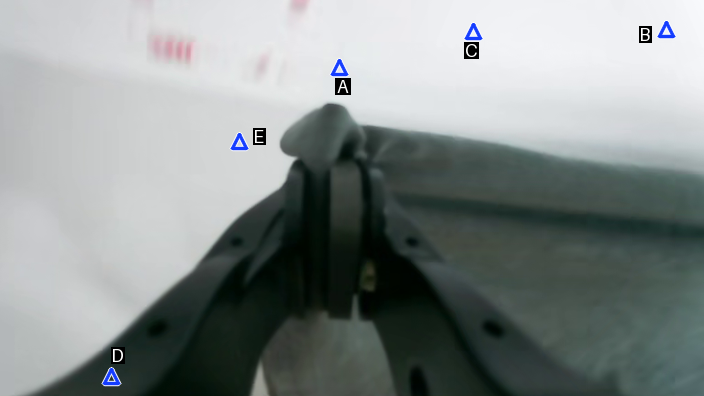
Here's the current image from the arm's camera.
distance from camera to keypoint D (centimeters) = 5
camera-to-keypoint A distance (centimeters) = 21
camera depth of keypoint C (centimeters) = 22
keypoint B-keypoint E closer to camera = keypoint E
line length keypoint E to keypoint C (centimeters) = 15
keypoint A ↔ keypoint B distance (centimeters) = 20
